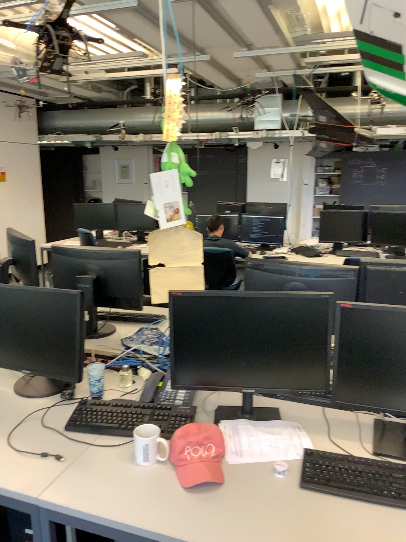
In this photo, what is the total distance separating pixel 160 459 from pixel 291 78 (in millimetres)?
4021

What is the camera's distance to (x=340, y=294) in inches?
82.0

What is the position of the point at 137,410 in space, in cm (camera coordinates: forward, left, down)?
(167, 24, 54)

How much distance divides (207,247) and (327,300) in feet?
10.7

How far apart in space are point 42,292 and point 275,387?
39.6 inches

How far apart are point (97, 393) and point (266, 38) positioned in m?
3.50

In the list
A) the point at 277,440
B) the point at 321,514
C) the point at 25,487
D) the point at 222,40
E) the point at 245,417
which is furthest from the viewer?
the point at 222,40

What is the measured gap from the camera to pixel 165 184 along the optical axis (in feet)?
5.23

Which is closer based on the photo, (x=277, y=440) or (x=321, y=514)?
(x=321, y=514)

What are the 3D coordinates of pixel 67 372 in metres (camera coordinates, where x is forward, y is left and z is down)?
(1.82, 0.54, 0.43)

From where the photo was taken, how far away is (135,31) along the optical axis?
3.91 meters

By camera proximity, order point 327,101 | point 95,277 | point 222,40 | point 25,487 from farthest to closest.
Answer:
point 327,101
point 222,40
point 95,277
point 25,487

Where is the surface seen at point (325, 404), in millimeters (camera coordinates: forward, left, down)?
(1725, -473, 533)

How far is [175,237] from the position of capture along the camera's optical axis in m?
1.72

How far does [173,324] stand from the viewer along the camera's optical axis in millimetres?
1574

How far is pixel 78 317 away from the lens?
185 cm

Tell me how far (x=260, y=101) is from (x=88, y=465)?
13.5 feet

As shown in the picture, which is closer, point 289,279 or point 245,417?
point 245,417

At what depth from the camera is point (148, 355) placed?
83.9 inches

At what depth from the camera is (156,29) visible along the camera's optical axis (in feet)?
12.8

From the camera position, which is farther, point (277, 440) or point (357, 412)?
point (357, 412)

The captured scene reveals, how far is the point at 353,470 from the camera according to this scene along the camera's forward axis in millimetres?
1332

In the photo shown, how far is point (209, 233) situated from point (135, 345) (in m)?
2.63
